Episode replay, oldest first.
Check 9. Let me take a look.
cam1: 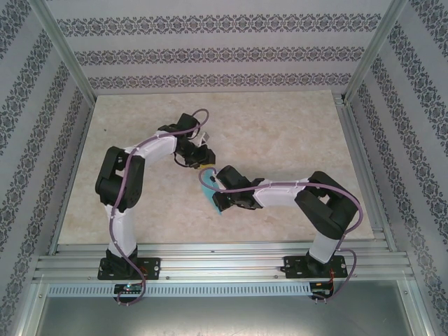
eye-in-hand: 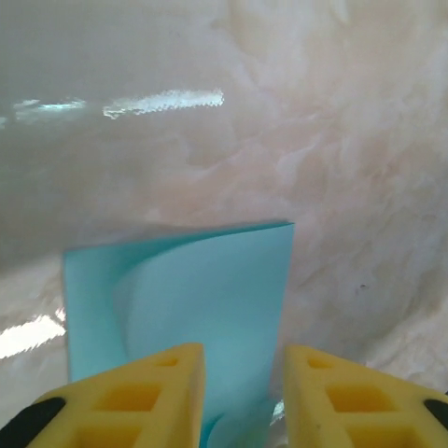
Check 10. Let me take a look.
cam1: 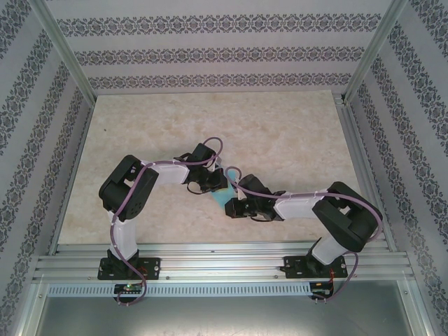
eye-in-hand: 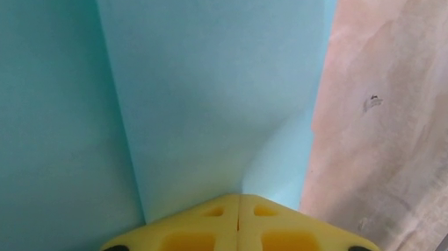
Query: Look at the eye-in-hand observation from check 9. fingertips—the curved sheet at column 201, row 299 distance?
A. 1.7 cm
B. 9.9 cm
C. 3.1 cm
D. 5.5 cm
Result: D
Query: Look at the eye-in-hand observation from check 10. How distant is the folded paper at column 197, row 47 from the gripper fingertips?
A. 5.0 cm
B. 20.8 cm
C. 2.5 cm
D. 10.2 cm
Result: A
